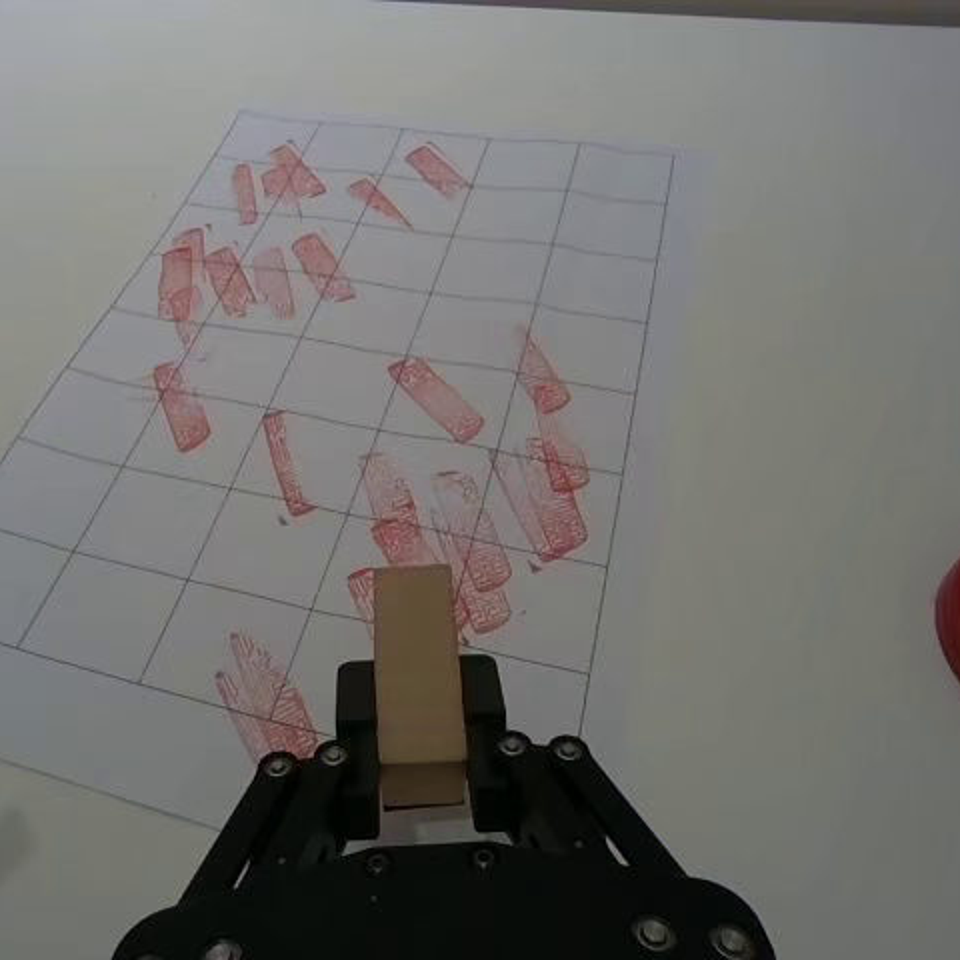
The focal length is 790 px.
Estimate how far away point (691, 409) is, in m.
0.257
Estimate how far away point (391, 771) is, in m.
0.148
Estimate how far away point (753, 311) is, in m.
0.277
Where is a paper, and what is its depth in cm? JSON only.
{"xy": [365, 365], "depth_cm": 27.7}
